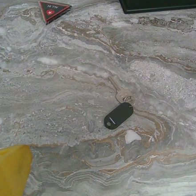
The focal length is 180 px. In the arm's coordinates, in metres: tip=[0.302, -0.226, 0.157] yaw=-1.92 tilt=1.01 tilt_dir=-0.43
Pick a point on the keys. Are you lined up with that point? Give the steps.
Keys: at (119, 111)
Where the gripper would land if lowered vertically: (105, 179)
Gap right in the picture ≈ 0.018 m
Gap up in the picture ≈ 0.086 m
Picture right, in the arm's axes = (cos(yaw), sin(yaw)) = (cos(-1.92), sin(-1.92)) = (-0.342, -0.940)
Picture up, in the arm's axes = (-sin(yaw), cos(yaw)) = (0.940, -0.342)
Move = gap right * picture right + gap up * picture up = 0.018 * (-0.342, -0.940) + 0.086 * (0.940, -0.342) = (0.075, -0.046) m
New position = tip + move = (0.302, -0.226) + (0.075, -0.046) = (0.377, -0.272) m
Distance to move = sqrt(0.075^2 + (-0.046)^2) = 0.088 m
Lined up (within 0.02 m)? 0.088 >= 0.02, so no
